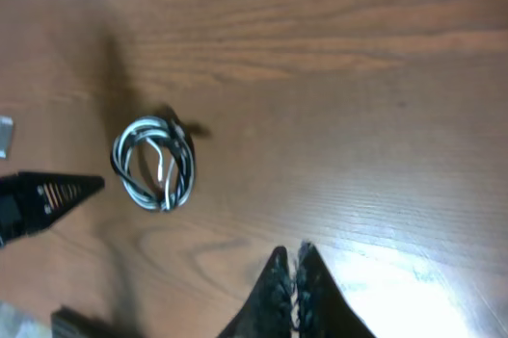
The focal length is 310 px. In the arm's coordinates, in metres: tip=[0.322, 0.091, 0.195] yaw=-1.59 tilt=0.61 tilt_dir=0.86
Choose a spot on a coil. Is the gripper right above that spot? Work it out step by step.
Coil: pixel (123, 175)
Spot straight below the gripper: (397, 193)
Offset right in the picture ≈ -0.332 m
Offset up in the picture ≈ 0.003 m
Picture right, in the arm's axes = (cos(yaw), sin(yaw)) = (cos(-1.59), sin(-1.59)) = (-0.019, -1.000)
Picture up, in the arm's axes = (-sin(yaw), cos(yaw)) = (1.000, -0.019)
Move = offset right × picture right + offset up × picture up = -0.332 × (-0.019, -1.000) + 0.003 × (1.000, -0.019) = (0.009, 0.332) m
New position = tip + move = (0.322, 0.091) + (0.009, 0.332) = (0.331, 0.423) m
Distance to move = √(0.009² + 0.332²) = 0.332 m
Lined up (within 0.02 m)? 0.332 ≥ 0.02, so no
